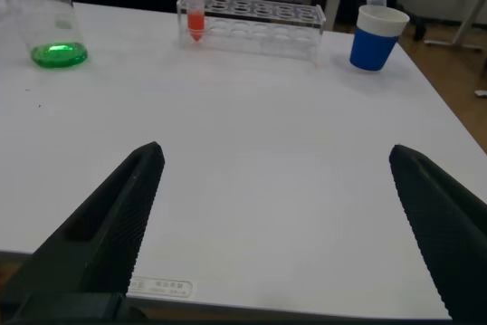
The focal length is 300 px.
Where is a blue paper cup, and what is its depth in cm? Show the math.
Location: (382, 21)
Endpoints: (355, 34), (396, 42)
Span in pixels = √((396 − 355)² + (42 − 34)²) = 42 px
Real span ≈ 6.4 cm
Distance from the camera = focal length × real span / span in pixels = 300 × 6.4 / 42 = 45.7 cm
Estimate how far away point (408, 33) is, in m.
2.775
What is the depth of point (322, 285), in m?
0.229
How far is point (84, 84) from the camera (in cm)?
39.8
